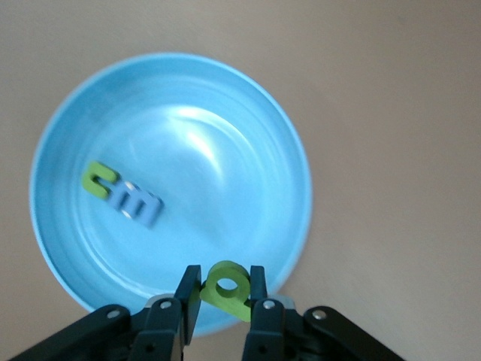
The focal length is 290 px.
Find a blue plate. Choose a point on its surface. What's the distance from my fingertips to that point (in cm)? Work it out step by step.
Where the fingertips would meet: pixel (224, 293), depth ≈ 16.4 cm
Blue plate: pixel (248, 144), depth ≈ 22.2 cm
Forward = object depth − fingertip depth = 22.2 − 16.4 = 5.8 cm
Right of the fingertips ≈ 1.5 cm
Down from the fingertips ≈ -9.2 cm
Distance = √(forward² + right² + down²) = √(5.8² + 1.5² + (-9.2)²) = 11.0 cm
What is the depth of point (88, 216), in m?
0.22
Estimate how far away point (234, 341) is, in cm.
22.7
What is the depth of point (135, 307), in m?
0.21
